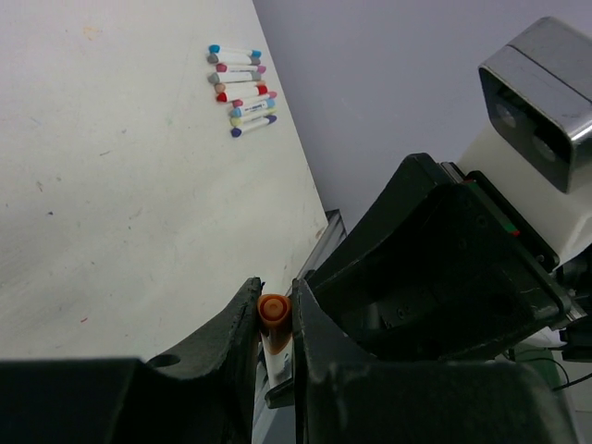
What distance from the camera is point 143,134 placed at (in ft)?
1.142

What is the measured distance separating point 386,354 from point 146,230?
0.260m

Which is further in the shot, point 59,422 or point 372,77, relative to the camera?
point 372,77

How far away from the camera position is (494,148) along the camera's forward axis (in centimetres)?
14.3

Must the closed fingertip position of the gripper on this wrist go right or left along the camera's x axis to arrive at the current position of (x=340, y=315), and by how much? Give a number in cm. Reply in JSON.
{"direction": "right", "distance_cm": 2.7}

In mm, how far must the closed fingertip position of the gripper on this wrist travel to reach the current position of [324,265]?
35

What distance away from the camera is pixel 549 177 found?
0.123 meters

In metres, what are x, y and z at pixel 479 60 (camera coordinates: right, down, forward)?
(0.280, -0.258, 0.562)

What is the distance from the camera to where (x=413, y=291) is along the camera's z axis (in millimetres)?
164

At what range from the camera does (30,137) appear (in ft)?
0.841

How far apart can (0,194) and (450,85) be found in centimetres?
60.7

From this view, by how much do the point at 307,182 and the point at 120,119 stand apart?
15.37 inches

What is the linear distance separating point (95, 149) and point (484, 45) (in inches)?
22.13

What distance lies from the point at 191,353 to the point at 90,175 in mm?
270

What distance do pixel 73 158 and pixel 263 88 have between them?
33.0cm

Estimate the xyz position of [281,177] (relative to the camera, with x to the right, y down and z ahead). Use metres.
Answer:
(-0.033, -0.077, 0.586)

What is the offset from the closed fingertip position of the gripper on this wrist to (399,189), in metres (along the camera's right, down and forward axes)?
(0.051, -0.040, 0.009)

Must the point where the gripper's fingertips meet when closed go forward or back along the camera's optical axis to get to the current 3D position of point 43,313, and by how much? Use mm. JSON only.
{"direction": "forward", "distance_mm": 98}

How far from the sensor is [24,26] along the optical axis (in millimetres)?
264

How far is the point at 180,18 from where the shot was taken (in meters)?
0.420

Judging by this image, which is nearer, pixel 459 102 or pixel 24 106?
pixel 24 106

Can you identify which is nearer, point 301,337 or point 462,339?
point 301,337

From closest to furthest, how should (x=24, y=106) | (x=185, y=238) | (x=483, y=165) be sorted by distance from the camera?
(x=483, y=165) < (x=24, y=106) < (x=185, y=238)

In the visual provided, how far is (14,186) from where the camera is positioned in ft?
0.796

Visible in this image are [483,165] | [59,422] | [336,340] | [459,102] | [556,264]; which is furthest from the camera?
[459,102]

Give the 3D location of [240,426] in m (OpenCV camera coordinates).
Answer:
(-0.014, 0.048, 0.085)

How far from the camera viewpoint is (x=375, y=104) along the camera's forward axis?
0.643 m
